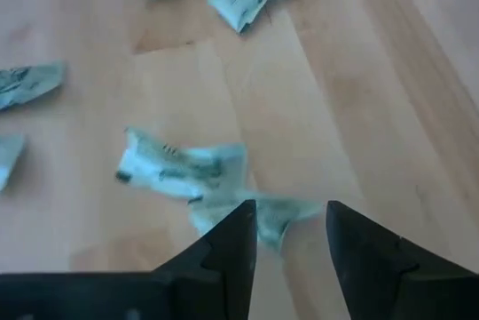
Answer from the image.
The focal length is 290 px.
Suppose someone pokes the green-and-white packet at <11, 87> so it slides right in the picture; does it go away from the centre or toward the centre of the frame?
Toward the centre.
Plotting raw top-origin pixel (x, y) centers on a standard y-up chart, which point sits nearer the chart's bottom, the green-and-white packet at <11, 87> or the pale green-and-white paper wrapper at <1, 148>?
The green-and-white packet.
Which side of the green-and-white packet at <11, 87> is its far side from the gripper, left or right, as the camera sees it?
Left.
Which is safer from a crop that removes the bottom part of the photo, the pale green-and-white paper wrapper or the green-and-white packet at <11, 87>?
The green-and-white packet.
If grasping right here misses the pale green-and-white paper wrapper, was the gripper too far to the right or left in the camera view?
Right.
